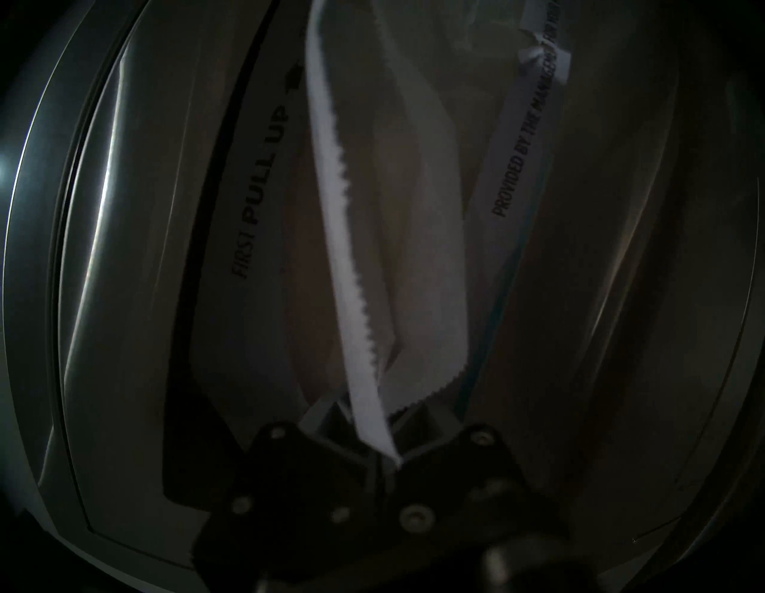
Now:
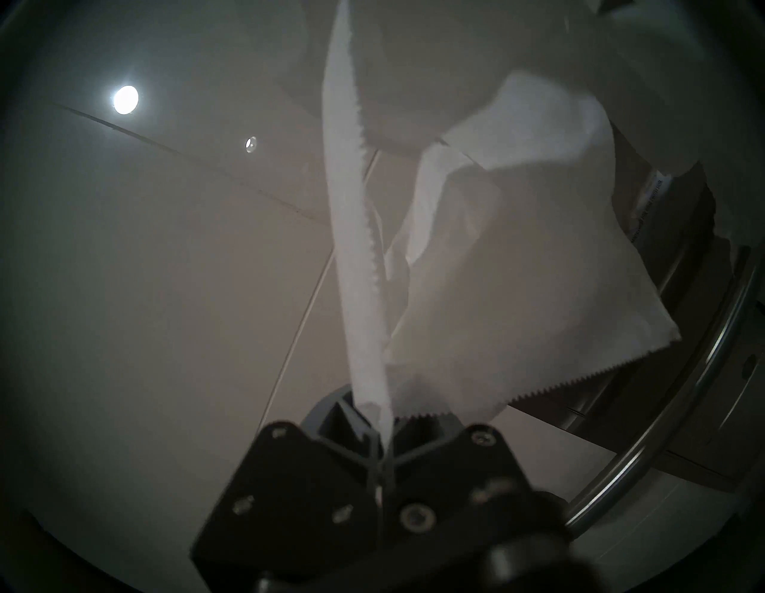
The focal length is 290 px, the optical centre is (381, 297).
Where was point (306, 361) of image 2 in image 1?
out of view
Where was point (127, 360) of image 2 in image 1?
out of view
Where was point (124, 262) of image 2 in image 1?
out of view
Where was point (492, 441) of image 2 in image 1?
on the gripper
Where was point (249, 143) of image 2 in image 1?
out of view
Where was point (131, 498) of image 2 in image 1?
out of view
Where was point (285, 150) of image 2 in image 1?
out of view
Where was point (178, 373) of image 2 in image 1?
out of view
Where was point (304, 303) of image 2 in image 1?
out of view
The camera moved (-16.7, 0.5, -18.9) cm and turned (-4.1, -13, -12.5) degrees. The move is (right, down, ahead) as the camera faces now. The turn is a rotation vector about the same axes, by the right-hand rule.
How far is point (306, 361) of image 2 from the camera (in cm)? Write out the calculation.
Same point in image 1: out of view, so can't triangulate
Estimated depth ≈ 29.2 cm
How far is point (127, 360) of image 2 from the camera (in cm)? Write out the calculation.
Same point in image 1: out of view, so can't triangulate
Estimated depth ≈ 32.3 cm
